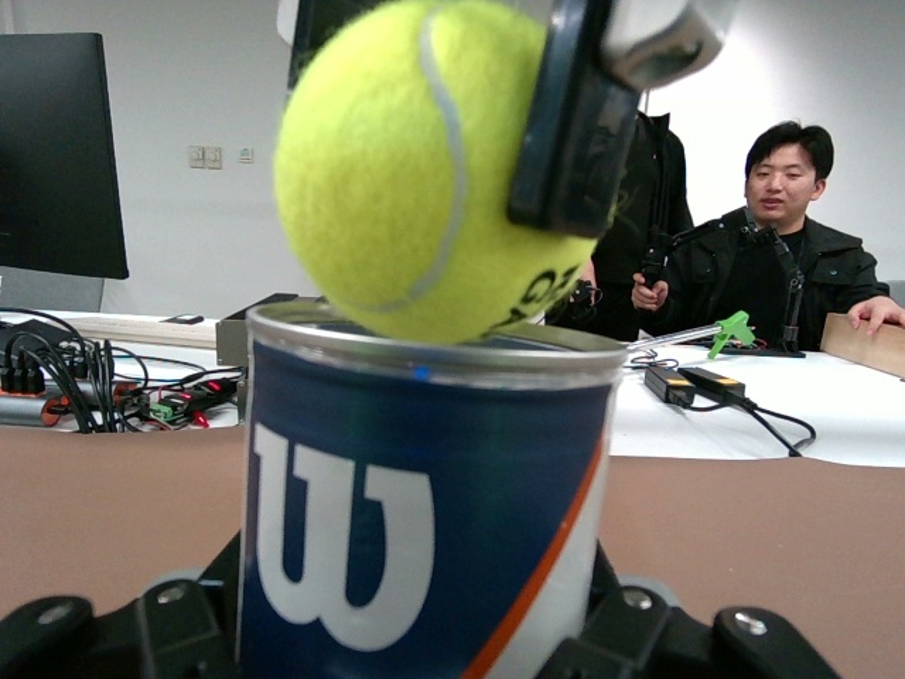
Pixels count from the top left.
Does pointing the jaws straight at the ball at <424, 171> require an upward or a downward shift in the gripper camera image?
up
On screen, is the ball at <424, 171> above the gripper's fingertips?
yes
